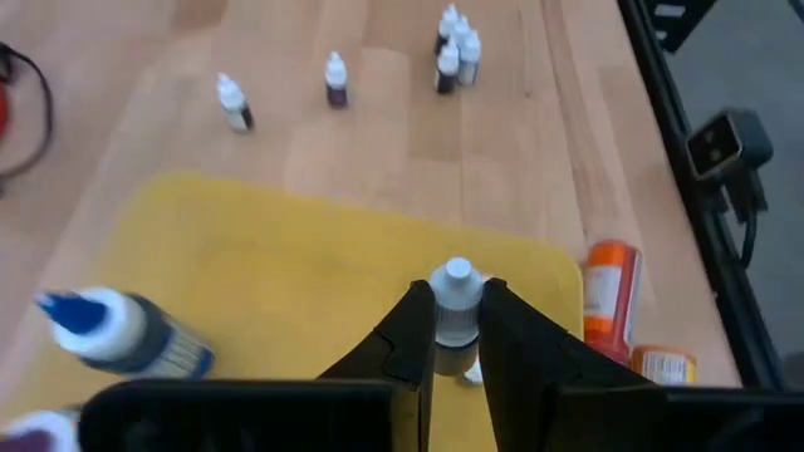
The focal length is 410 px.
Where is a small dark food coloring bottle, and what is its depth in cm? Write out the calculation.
Position in the image: (336, 68)
Opposite edges: (334, 52), (338, 108)
Apparent size = √((338 − 334)² + (108 − 52)²) = 56 px
True size ≈ 4.6 cm
Distance = focal length × true size ÷ apparent size = 410 × 4.6 ÷ 56 = 33.7 cm
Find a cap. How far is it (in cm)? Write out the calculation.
Position in the image: (73, 312)
Opposite edges: (64, 328), (77, 294)
Apparent size = √((77 − 64)² + (328 − 294)²) = 36 px
True size ≈ 1.3 cm
Distance = focal length × true size ÷ apparent size = 410 × 1.3 ÷ 36 = 14.8 cm
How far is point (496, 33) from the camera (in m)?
0.419
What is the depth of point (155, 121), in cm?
32.9
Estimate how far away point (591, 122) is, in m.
0.373
